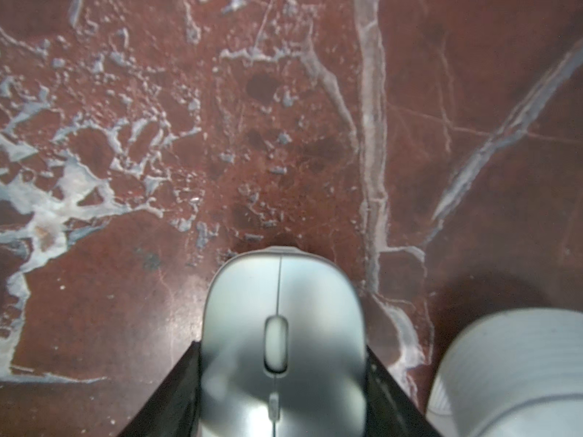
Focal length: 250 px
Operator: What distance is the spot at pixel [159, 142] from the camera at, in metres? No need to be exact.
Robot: 0.08 metres
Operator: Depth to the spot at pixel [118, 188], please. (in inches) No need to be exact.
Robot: 3 inches
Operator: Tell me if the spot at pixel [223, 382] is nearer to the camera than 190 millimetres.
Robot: yep
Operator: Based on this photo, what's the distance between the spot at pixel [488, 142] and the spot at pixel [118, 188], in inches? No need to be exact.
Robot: 5 inches
